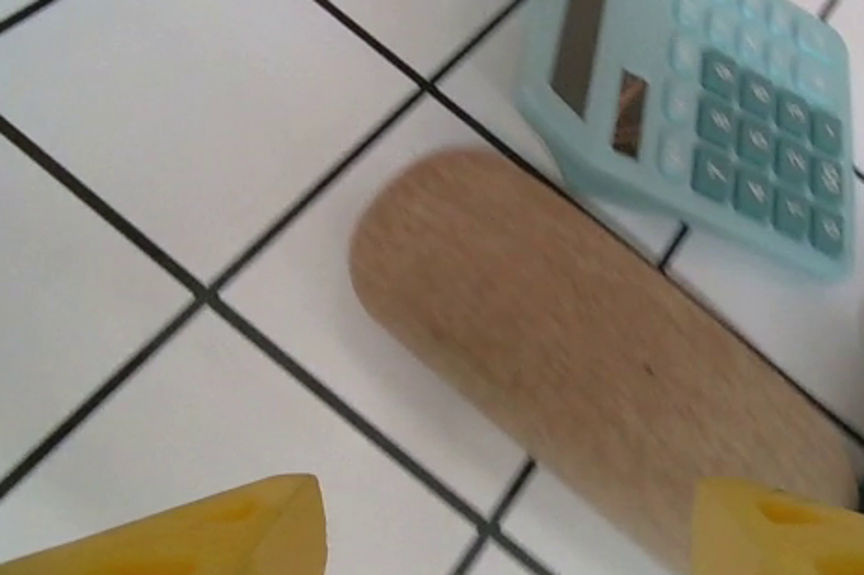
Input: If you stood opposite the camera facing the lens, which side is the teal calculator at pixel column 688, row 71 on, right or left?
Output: left
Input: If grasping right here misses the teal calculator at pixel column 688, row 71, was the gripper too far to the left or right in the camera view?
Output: left
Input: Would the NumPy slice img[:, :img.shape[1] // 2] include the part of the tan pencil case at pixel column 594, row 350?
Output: no
